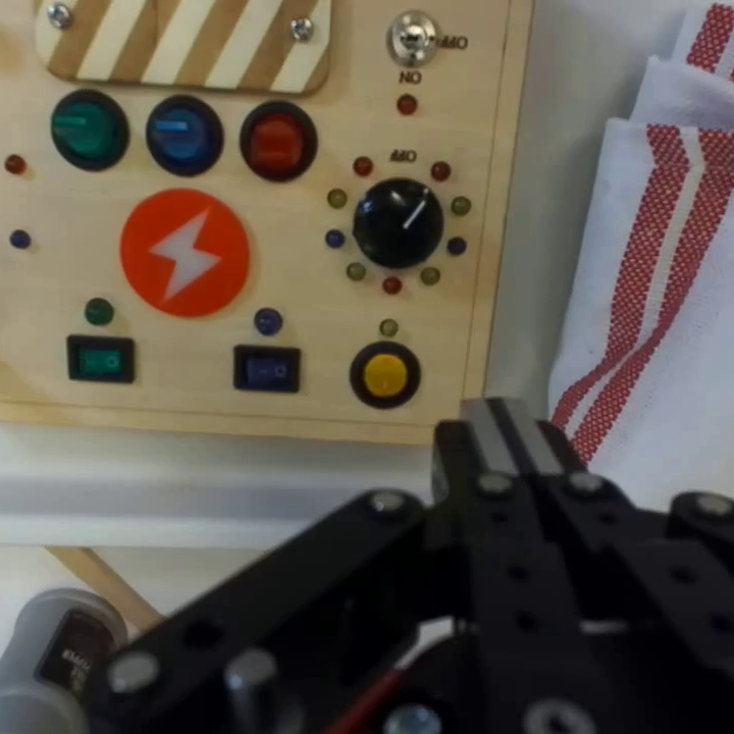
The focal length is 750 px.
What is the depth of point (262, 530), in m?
0.263
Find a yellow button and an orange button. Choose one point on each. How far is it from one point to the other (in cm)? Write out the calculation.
Yellow button: at (386, 368), depth ≈ 23.8 cm
Orange button: at (182, 236), depth ≈ 22.7 cm
Offset in the image plane ≈ 7.4 cm
Depth offset = 23.8 - 22.7 = 1.1 cm
Distance = sqrt(offset in the image plane^2 + depth offset^2) = sqrt(7.4^2 + 1.1^2) = 7.5 cm
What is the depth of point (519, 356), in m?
0.267
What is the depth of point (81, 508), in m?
0.269
